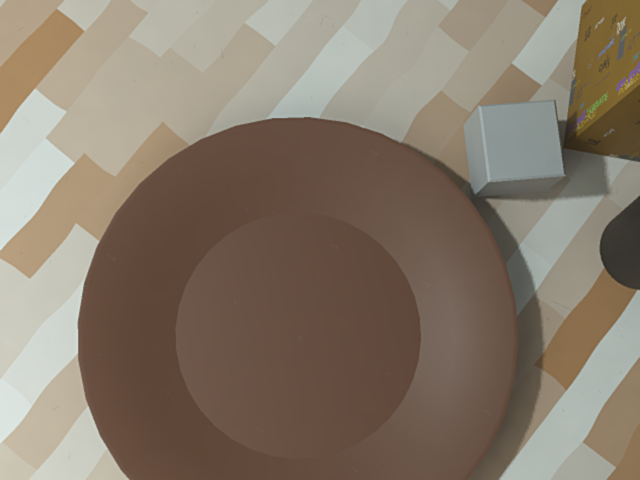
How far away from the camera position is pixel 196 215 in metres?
0.608

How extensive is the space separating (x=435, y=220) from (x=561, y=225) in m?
0.081

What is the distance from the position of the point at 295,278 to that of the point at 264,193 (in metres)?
0.053

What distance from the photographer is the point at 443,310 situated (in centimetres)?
61.1

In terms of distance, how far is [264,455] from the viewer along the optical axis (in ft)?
1.953

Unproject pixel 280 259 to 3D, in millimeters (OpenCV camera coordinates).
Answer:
(-23, 11, 614)

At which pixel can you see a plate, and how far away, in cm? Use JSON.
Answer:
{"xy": [297, 314], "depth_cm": 60.9}

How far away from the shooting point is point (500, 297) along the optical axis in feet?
1.970

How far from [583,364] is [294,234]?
0.187 m

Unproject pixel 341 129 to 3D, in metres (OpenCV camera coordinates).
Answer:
(0.012, -0.064, 0.609)

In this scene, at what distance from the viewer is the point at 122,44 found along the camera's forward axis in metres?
0.632

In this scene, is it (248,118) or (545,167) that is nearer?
(545,167)

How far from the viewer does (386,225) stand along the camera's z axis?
0.618 m

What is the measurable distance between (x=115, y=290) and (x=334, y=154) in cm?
14.8

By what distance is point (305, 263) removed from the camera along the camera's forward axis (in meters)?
0.614

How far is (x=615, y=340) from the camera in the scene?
0.624 m

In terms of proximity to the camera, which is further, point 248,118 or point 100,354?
point 248,118
